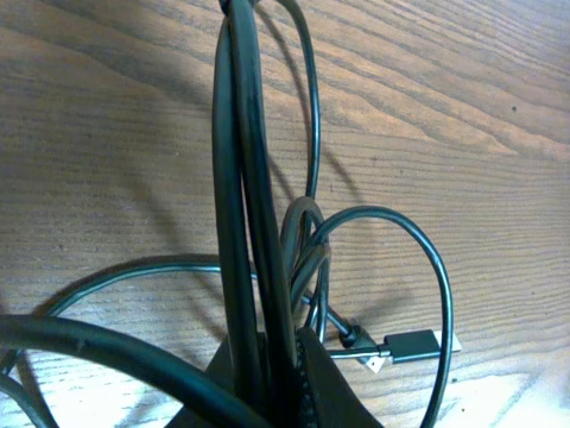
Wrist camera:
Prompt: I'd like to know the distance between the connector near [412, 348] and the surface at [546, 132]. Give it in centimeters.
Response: ~25.1 centimeters.

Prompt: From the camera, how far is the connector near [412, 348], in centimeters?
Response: ~22.9 centimeters.

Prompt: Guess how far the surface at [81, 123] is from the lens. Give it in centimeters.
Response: ~15.5 centimeters.

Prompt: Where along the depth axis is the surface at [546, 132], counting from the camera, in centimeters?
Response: ~35.0 centimeters.

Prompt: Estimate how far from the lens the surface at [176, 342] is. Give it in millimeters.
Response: ~172 millimeters.

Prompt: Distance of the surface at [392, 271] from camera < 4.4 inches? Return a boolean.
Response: False

